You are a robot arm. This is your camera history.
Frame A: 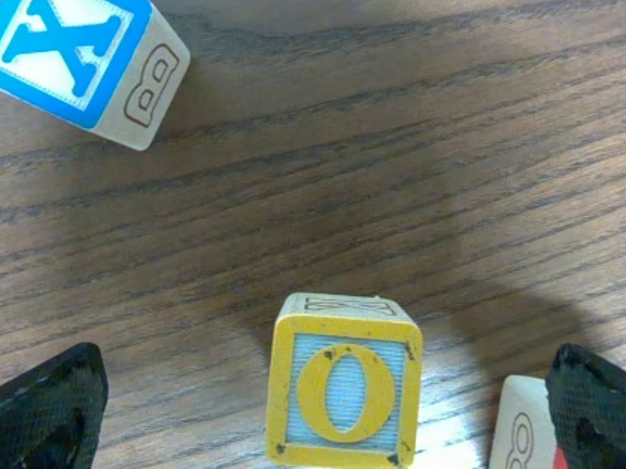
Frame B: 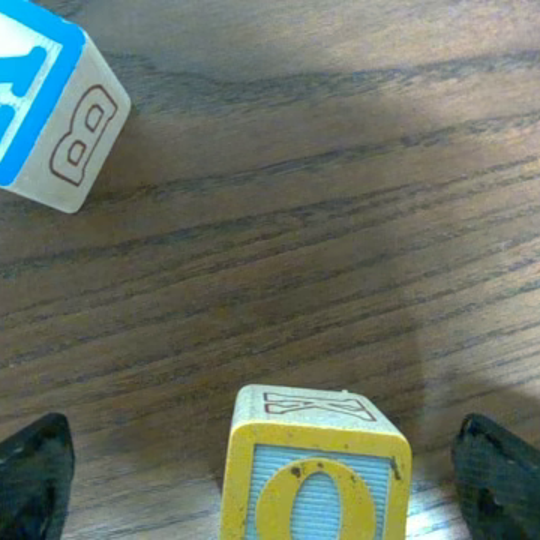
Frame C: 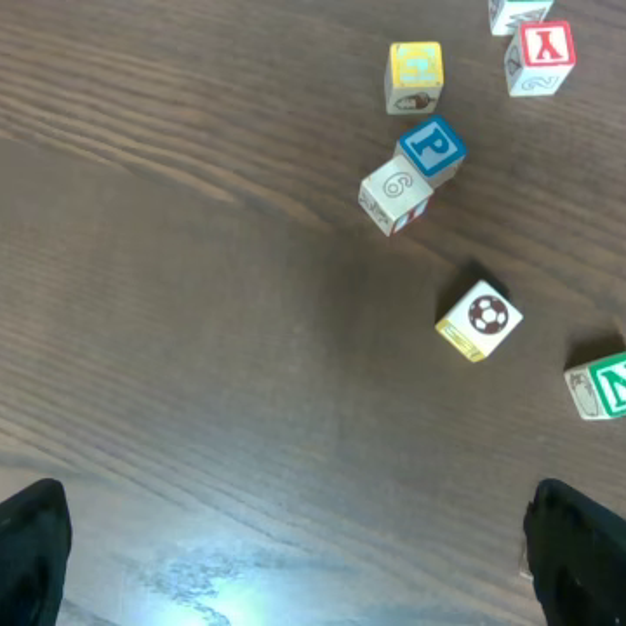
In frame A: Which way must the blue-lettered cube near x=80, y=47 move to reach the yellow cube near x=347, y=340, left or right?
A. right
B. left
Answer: A.
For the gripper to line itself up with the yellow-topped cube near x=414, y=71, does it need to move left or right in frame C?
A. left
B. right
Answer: B.
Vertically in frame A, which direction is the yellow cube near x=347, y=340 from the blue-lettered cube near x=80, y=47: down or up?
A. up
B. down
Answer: B.
